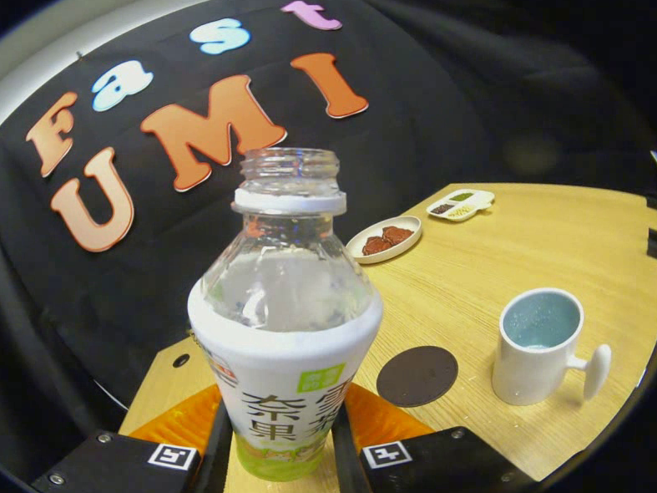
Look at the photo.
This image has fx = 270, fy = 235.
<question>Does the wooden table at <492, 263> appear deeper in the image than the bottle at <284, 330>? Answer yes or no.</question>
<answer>Yes.</answer>
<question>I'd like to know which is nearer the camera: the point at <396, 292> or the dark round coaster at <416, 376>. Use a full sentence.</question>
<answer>From the camera's viewpoint, the closer of the point at <396, 292> and the dark round coaster at <416, 376> is the dark round coaster at <416, 376>.</answer>
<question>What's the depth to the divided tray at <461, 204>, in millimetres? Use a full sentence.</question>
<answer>The distance from the camera to the divided tray at <461, 204> is 713 millimetres.</answer>
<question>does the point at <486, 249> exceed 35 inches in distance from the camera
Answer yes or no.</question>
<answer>No.</answer>
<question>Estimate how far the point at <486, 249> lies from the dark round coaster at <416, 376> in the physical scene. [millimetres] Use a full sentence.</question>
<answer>The straight-line distance between the dark round coaster at <416, 376> and the point at <486, 249> is 335 millimetres.</answer>
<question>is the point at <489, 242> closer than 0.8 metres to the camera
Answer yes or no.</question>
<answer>Yes.</answer>
